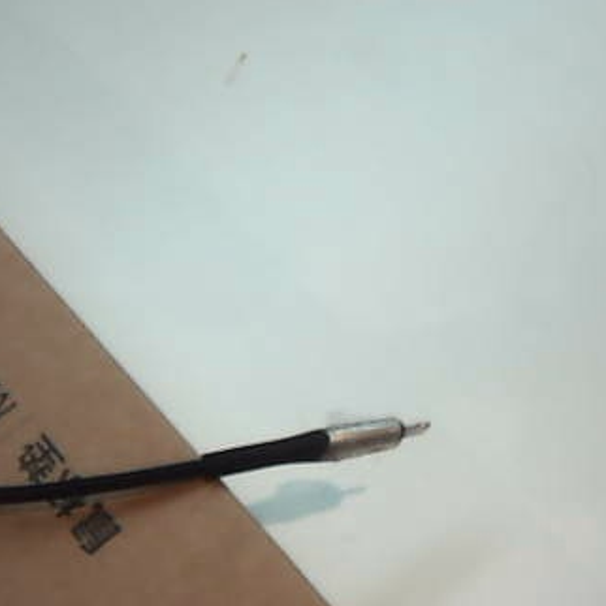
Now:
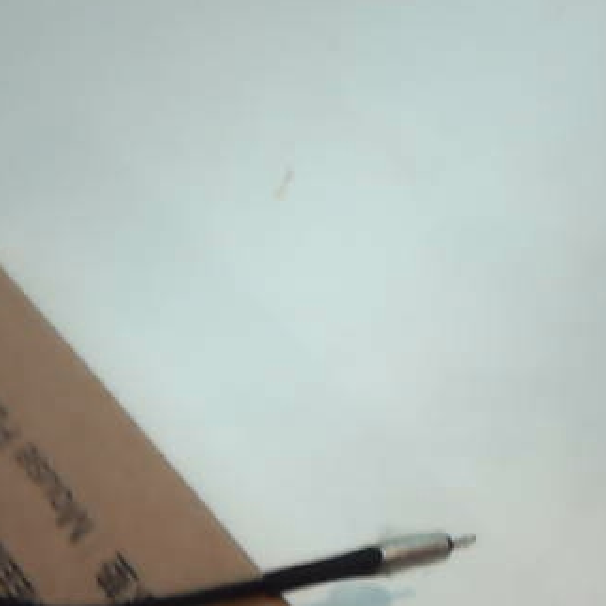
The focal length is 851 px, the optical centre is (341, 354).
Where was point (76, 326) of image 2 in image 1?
[7, 216]
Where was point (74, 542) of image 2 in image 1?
out of view
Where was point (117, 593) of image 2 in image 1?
[41, 474]
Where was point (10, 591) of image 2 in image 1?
out of view
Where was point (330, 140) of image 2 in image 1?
[284, 27]
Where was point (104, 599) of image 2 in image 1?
[26, 480]
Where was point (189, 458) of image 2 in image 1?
[128, 355]
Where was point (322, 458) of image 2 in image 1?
[270, 356]
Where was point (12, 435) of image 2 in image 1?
out of view
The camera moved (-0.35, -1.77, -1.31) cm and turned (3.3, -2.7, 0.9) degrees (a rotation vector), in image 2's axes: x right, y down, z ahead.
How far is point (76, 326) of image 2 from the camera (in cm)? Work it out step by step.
Same point in image 1: (7, 216)
Lens distortion: small
Corrected for the turn = (7, 216) rotated by (-3.3, 2.7, -0.9) degrees = (53, 273)
Disparity in y = 273 - 326 = -53 px
Pixels from centre = 273 - 354 = -81 px
Depth = (focal length · move down - pixels from centre · move ahead) / disparity = (851 · (-1.77) - (-81) · (-1.31)) / (-53) = (-1506.27 - 106.11) / (-53) = -1612.38 / (-53) = 30.4 cm
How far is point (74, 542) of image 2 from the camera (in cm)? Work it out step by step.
Same point in image 1: out of view, so can't triangulate
Estimated depth ≈ 20.3 cm
